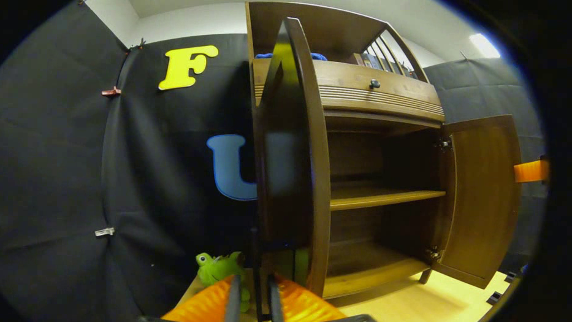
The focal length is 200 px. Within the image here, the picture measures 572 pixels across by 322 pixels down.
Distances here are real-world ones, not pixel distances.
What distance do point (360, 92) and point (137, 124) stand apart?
850mm

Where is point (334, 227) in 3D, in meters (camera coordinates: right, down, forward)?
(0.207, 0.298, 0.744)

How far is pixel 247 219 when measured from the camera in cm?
77.9

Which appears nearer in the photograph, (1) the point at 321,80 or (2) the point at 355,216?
(1) the point at 321,80

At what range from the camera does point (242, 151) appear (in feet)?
2.606

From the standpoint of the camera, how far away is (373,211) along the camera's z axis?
76.4 cm

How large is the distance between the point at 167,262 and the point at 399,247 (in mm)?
1035

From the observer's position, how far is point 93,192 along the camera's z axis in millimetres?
480

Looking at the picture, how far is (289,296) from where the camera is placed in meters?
0.085

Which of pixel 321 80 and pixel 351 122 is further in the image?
pixel 351 122

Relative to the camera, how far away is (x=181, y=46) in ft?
2.533

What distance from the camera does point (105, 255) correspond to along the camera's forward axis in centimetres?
44.9

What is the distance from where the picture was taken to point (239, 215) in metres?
0.774

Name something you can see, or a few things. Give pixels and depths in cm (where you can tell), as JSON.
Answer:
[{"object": "black cloth wall", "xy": [63, 175]}, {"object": "green plush toy", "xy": [219, 267], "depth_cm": 42.6}]

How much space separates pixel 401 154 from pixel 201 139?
81.3 cm

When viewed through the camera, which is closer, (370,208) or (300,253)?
(300,253)

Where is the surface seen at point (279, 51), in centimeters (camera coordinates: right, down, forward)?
(-0.1, -11.6, 15.6)

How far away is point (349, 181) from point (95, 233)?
3.473 feet
